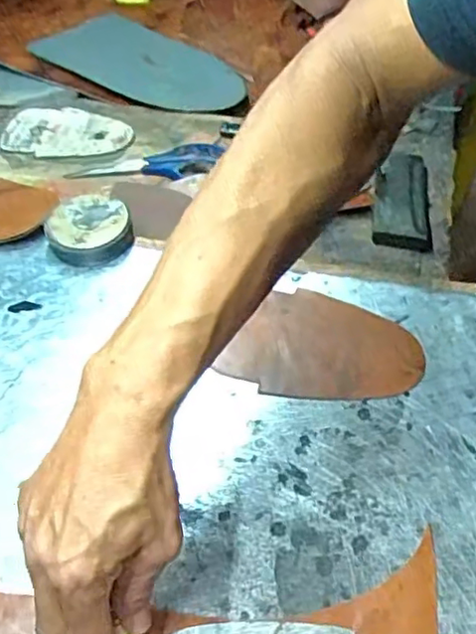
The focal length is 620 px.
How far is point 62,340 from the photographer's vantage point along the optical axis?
20.17 inches

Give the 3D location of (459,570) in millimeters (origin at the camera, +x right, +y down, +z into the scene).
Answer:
(134, 154, 375)

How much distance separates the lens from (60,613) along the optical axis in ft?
0.97

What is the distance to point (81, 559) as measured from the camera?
11.20 inches

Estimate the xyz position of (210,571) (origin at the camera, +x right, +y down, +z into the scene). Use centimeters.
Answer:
(-1.7, 15.8, 38.1)

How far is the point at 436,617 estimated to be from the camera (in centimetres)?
35.8

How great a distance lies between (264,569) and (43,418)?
0.648 ft

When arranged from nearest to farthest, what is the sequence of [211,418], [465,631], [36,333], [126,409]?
[126,409], [465,631], [211,418], [36,333]

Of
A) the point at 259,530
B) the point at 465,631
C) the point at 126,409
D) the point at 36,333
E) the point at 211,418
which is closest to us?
the point at 126,409

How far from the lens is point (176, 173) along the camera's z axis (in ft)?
2.26

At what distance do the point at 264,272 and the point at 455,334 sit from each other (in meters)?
0.22

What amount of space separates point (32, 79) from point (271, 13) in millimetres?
353

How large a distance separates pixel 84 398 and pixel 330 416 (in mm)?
202

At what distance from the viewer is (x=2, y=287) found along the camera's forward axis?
553 millimetres

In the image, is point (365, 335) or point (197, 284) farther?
point (365, 335)

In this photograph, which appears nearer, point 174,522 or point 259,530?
point 174,522

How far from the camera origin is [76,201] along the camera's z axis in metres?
0.59

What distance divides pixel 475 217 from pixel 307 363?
5.893 ft

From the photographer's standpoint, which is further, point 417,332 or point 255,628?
point 417,332

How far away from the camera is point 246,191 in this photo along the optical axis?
326 millimetres

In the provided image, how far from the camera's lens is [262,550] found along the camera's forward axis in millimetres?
390

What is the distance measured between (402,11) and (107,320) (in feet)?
1.11

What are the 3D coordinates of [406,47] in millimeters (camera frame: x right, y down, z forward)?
(79, -125, 296)
